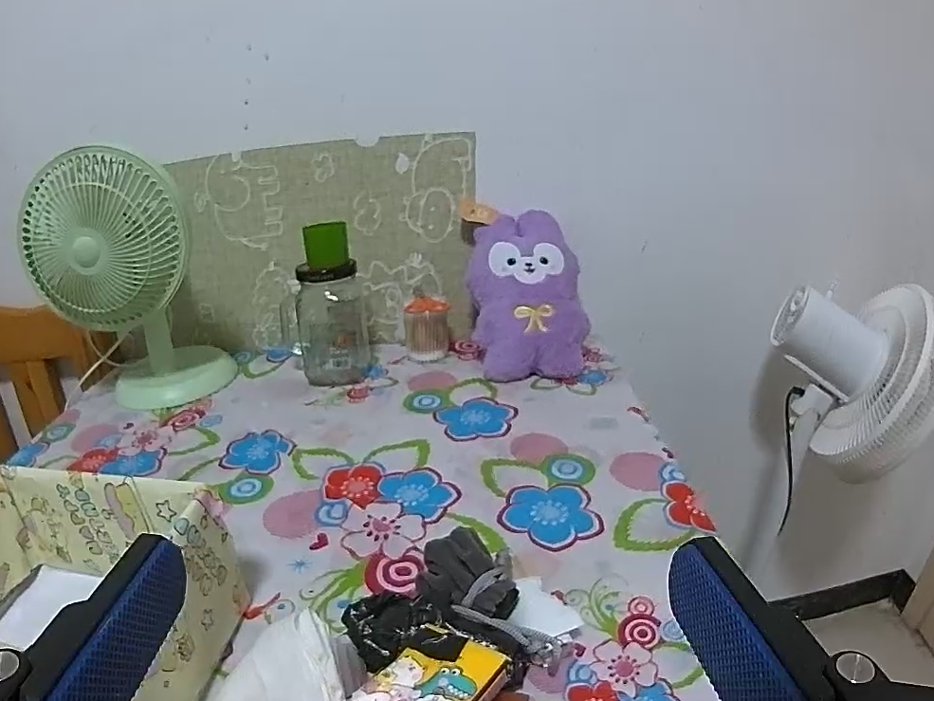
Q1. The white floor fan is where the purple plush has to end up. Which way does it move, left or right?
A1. right

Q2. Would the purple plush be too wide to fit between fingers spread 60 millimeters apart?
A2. Yep

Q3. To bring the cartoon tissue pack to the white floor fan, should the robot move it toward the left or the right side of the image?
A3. right

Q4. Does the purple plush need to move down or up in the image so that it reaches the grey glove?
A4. down

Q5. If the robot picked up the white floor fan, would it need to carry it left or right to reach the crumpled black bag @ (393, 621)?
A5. left

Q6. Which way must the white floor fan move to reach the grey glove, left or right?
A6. left

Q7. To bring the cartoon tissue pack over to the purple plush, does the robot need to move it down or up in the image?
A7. up

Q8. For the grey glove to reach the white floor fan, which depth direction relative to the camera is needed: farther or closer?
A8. farther

